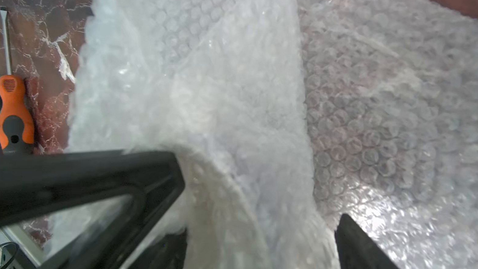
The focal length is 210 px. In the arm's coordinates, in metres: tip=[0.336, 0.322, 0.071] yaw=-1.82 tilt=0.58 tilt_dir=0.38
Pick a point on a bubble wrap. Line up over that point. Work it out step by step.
Bubble wrap: pixel (429, 98)
Going straight down, the gripper lands at: (289, 182)
Error right in the picture ≈ 0.081 m
Error up in the picture ≈ 0.057 m
Picture right, in the arm's axes = (cos(yaw), sin(yaw)) = (cos(-1.82), sin(-1.82)) = (-0.247, -0.969)
Picture up, in the arm's axes = (-sin(yaw), cos(yaw)) = (0.969, -0.247)
Move = error right * picture right + error up * picture up = 0.081 * (-0.247, -0.969) + 0.057 * (0.969, -0.247) = (0.035, -0.093) m
Goal = tip + move = (0.336, 0.322) + (0.035, -0.093) = (0.371, 0.229) m
Distance to move = sqrt(0.035^2 + (-0.093)^2) = 0.099 m
Lined up before moving (within 0.02 m)? 0.099 >= 0.02, so no
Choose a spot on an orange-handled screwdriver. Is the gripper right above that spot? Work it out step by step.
Orange-handled screwdriver: pixel (21, 142)
Going straight down, the gripper lands at: (289, 182)
Error right in the picture ≈ -0.347 m
Error up in the picture ≈ 0.004 m
Picture right, in the arm's axes = (cos(yaw), sin(yaw)) = (cos(-1.82), sin(-1.82)) = (-0.247, -0.969)
Picture up, in the arm's axes = (-sin(yaw), cos(yaw)) = (0.969, -0.247)
Move = error right * picture right + error up * picture up = -0.347 * (-0.247, -0.969) + 0.004 * (0.969, -0.247) = (0.090, 0.335) m
Goal = tip + move = (0.336, 0.322) + (0.090, 0.335) = (0.426, 0.657) m
Distance to move = sqrt(0.090^2 + 0.335^2) = 0.347 m
Lined up (within 0.02 m)? 0.347 >= 0.02, so no
